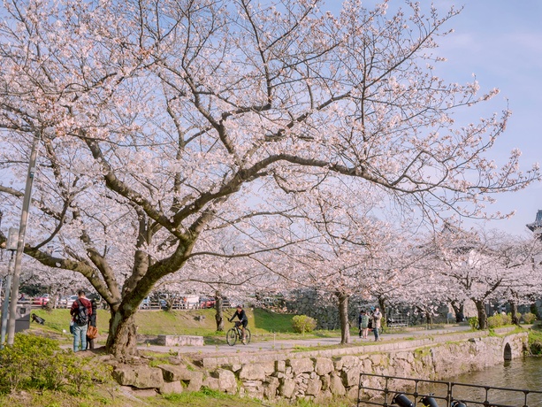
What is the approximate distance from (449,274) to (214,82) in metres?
23.6

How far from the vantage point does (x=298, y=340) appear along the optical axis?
65.8ft

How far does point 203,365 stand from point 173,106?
19.3ft

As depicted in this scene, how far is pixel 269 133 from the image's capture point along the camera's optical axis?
29.0ft

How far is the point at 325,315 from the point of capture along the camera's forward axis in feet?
129

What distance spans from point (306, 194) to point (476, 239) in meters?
3.28

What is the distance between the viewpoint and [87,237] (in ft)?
34.8

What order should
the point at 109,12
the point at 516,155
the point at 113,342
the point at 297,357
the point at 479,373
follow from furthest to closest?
the point at 479,373
the point at 297,357
the point at 113,342
the point at 109,12
the point at 516,155

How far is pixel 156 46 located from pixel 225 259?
988cm

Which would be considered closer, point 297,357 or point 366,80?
point 366,80

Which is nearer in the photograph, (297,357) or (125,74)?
(125,74)

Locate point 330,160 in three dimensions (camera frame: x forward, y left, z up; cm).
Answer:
(765, -93, 67)

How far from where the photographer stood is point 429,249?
10908 mm

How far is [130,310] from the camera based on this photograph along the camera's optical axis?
32.7 feet

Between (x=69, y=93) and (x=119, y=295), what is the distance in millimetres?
4910

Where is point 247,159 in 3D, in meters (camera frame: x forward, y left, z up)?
(8.61, 0.42, 0.77)

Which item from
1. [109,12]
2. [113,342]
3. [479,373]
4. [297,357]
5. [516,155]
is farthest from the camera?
[479,373]

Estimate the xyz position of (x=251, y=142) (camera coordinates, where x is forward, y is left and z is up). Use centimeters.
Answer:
(920, 36, 113)

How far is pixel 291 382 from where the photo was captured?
13083 millimetres

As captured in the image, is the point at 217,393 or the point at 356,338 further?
the point at 356,338

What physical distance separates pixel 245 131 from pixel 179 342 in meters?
9.52

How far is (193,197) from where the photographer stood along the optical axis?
1057cm

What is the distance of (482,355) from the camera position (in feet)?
78.5
